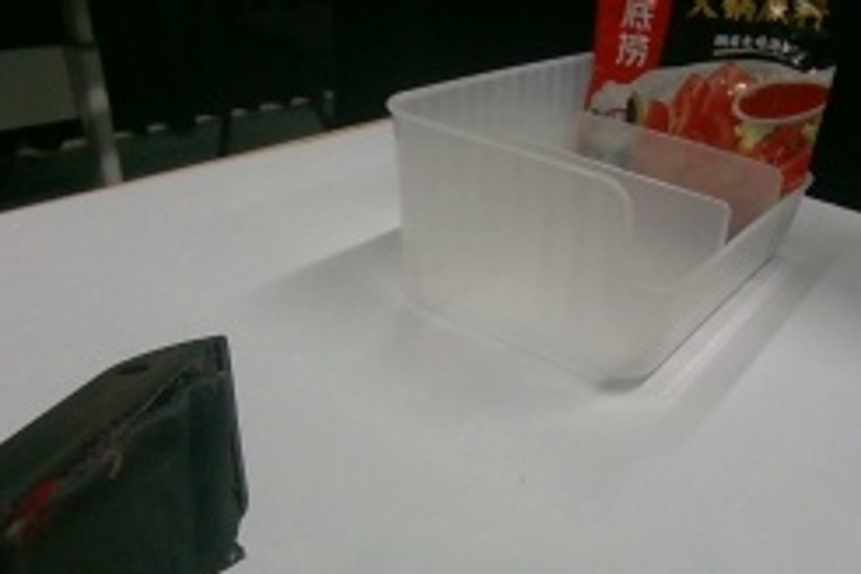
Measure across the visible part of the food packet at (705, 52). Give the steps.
True size ≈ 13.1 cm
Edge pixels: (597, 43), (831, 63)
Size in the image = √((831 - 597)² + (63 - 43)²) = 235 px
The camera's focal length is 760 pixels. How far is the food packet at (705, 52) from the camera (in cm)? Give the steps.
Distance = focal length · true size / size in the image = 760 · 13.1 / 235 = 42.4 cm
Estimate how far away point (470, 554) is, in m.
0.238
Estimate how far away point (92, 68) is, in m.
1.592
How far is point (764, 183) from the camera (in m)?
0.419
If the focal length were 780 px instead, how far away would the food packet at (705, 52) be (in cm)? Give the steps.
Distance = focal length · true size / size in the image = 780 · 13.1 / 235 = 43.5 cm
